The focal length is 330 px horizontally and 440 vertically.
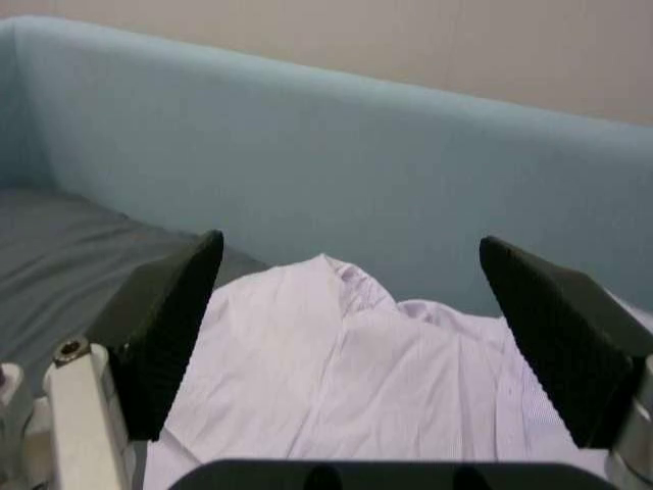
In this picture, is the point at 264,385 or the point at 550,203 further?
the point at 550,203

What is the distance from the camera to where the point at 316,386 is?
0.479 meters

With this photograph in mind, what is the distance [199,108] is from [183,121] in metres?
0.057

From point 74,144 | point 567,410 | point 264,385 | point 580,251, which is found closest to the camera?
point 567,410

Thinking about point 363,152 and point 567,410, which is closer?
point 567,410

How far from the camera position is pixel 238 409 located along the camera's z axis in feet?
1.468

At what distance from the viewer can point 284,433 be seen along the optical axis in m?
0.424

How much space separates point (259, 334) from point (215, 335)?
0.072 m

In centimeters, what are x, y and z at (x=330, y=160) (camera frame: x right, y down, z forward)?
(1.6, -14.9, 77.1)

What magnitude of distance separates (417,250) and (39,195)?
1057mm

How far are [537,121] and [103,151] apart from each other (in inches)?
43.75

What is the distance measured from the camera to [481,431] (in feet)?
1.399

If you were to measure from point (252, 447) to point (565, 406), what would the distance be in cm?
38.5

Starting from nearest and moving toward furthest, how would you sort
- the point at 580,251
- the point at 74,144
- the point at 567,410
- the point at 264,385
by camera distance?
the point at 567,410, the point at 264,385, the point at 580,251, the point at 74,144

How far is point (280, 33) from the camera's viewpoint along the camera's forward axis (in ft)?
2.839

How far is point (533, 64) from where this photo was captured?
722 mm

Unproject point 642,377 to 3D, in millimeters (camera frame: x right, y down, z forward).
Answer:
(70, 21, 72)

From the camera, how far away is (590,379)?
81 millimetres

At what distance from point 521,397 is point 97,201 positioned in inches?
45.00

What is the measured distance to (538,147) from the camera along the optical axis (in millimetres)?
650

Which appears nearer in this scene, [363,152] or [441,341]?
[441,341]

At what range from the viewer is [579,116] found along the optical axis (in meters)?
0.663

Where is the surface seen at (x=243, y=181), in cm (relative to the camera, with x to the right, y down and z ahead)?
(-20.5, -12.5, 84.6)
